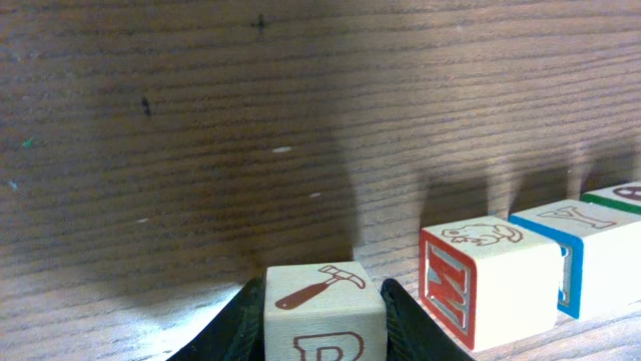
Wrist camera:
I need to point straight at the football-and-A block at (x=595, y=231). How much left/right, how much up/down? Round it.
right: 9 cm, up: 1 cm

